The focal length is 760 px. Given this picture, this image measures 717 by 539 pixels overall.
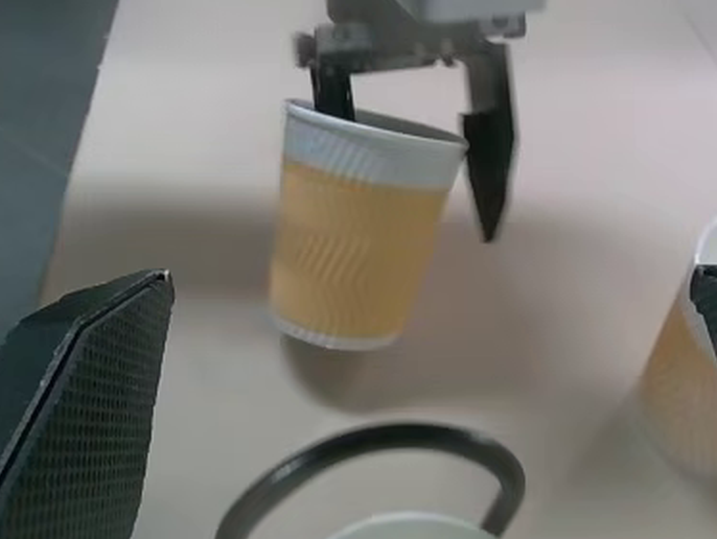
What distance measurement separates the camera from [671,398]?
29.1cm

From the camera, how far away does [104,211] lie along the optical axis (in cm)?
36.8

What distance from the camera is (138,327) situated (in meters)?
0.090

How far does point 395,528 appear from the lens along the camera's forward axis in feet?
0.599

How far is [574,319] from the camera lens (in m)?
0.342

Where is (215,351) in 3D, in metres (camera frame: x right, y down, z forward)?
(-0.059, 0.034, 0.318)

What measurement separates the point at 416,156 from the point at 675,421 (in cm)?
14.6

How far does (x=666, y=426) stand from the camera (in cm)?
30.1

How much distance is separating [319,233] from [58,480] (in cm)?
21.2

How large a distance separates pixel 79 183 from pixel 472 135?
203mm

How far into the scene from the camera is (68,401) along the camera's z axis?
0.228 ft

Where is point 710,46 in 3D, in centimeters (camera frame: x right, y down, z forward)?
(24.4, -15.3, 50.9)

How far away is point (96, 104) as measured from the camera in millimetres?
420

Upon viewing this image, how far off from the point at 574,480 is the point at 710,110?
0.279 meters

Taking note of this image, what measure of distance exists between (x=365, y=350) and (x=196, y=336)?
74mm

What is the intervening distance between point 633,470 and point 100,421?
26.6cm

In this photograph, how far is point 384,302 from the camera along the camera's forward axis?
11.48 inches

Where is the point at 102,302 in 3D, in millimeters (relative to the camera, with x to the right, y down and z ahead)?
(-28, 4, 84)
